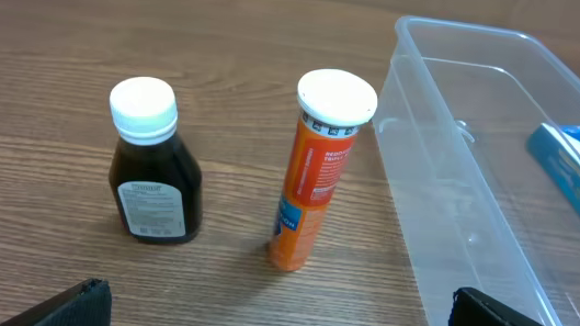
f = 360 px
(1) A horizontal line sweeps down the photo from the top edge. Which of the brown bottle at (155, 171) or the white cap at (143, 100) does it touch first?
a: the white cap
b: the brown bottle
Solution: a
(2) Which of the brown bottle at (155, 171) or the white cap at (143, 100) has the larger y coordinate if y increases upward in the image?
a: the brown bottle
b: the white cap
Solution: b
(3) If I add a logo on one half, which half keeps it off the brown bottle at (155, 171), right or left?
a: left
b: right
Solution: b
